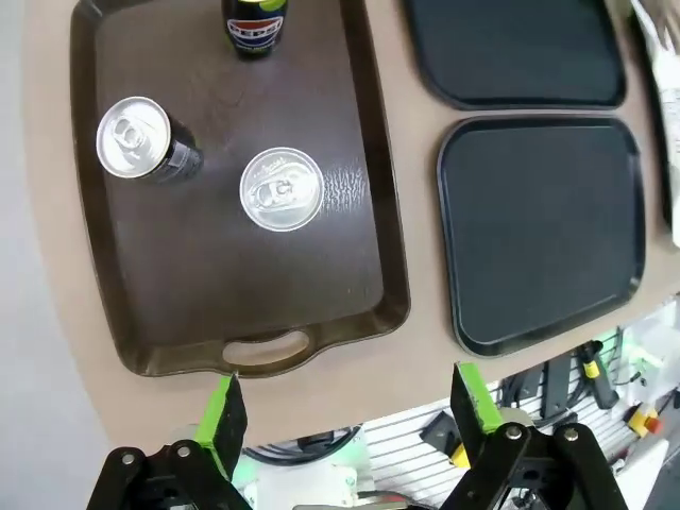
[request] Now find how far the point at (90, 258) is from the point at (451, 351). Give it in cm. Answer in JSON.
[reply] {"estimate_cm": 39.0}
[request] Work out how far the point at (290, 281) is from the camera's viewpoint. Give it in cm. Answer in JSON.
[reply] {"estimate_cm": 36.1}
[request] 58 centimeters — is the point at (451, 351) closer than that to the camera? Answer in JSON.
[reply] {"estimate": true}
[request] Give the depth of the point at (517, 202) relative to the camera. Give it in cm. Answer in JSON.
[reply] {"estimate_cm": 39.2}
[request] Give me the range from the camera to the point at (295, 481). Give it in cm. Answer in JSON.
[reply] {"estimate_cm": 51.0}
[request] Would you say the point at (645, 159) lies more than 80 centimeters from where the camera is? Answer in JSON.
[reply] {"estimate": false}
